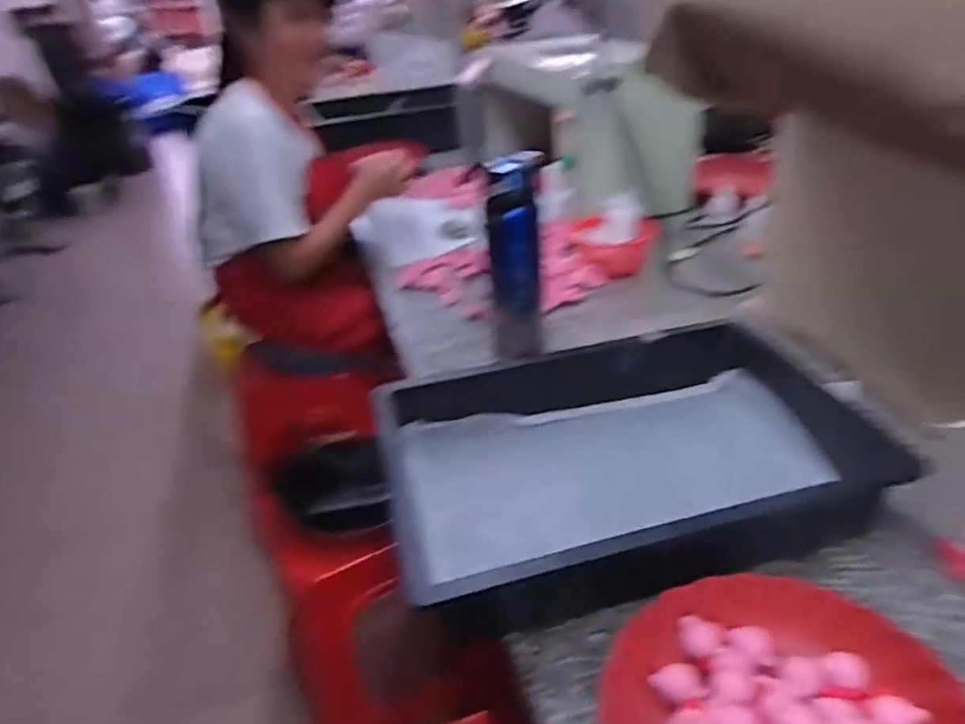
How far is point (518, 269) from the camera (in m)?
0.775
